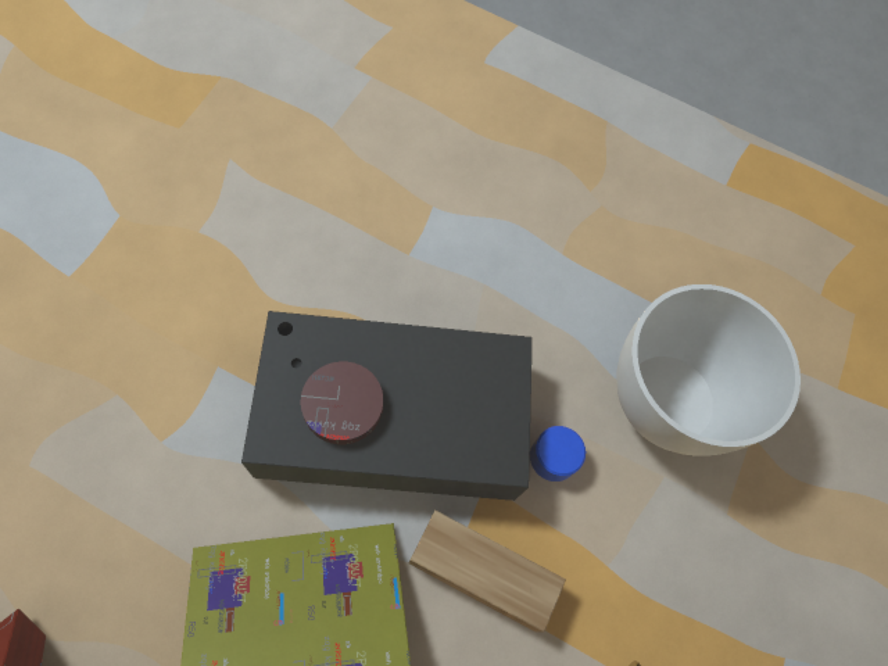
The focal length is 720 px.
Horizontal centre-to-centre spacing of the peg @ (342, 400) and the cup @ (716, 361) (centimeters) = 20 centimetres
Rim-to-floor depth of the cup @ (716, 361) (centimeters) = 7 centimetres
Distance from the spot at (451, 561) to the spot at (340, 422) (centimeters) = 10 centimetres
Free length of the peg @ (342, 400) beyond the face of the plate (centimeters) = 1 centimetre
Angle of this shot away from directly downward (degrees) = 23 degrees
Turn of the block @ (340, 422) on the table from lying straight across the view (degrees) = 4 degrees
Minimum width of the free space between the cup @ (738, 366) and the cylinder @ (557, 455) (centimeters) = 3 centimetres
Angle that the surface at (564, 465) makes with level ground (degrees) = 1 degree
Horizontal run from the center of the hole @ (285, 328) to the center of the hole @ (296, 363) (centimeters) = 2 centimetres
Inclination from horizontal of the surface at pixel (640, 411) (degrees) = 85 degrees
